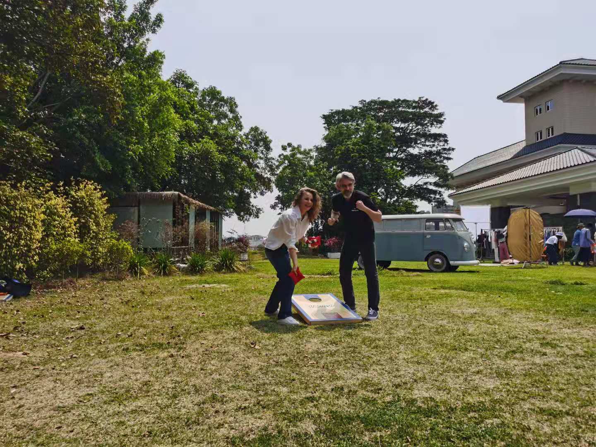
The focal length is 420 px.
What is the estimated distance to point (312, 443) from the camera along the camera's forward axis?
210cm

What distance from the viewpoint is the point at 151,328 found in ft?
16.1

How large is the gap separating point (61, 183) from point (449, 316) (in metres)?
9.19

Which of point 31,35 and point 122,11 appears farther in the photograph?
point 122,11

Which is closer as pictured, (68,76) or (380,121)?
(68,76)

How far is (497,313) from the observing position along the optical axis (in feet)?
18.0

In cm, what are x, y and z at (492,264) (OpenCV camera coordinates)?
(883, 185, 1908)

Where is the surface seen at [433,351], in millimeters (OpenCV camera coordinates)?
(1194, 1129, 3709)

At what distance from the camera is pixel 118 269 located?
1146 centimetres

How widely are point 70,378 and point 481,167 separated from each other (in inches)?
1435

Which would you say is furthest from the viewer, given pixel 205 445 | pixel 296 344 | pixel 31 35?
pixel 31 35

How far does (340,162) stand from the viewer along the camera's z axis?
31.5 meters

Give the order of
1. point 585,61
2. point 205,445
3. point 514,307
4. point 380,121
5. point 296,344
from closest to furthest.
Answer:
1. point 205,445
2. point 296,344
3. point 514,307
4. point 585,61
5. point 380,121

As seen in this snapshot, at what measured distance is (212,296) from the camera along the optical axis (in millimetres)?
7746

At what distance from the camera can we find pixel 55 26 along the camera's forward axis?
1039cm

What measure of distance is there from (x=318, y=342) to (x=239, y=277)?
799 centimetres

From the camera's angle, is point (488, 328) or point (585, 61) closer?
point (488, 328)

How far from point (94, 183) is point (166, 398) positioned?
1064 centimetres

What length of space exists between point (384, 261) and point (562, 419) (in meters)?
13.5

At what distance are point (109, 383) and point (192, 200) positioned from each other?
1559 cm

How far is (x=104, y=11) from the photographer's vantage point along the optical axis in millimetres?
13469

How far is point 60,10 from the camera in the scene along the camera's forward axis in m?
10.4

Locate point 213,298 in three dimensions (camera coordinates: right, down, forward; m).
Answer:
(-1.49, 1.33, 7.40)
